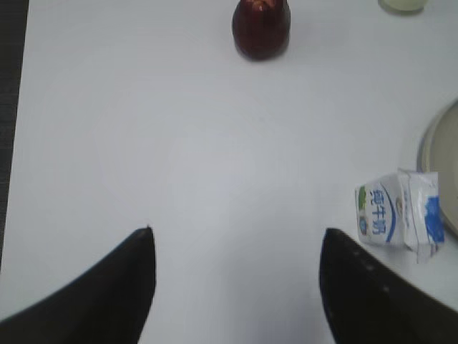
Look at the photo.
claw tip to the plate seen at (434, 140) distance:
33.2 cm
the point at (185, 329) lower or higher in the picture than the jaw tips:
lower
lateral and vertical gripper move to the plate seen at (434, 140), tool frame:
20.9 cm right, 3.6 cm down
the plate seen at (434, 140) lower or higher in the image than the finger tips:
higher
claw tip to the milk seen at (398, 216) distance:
19.1 cm
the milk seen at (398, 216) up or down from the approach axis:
down
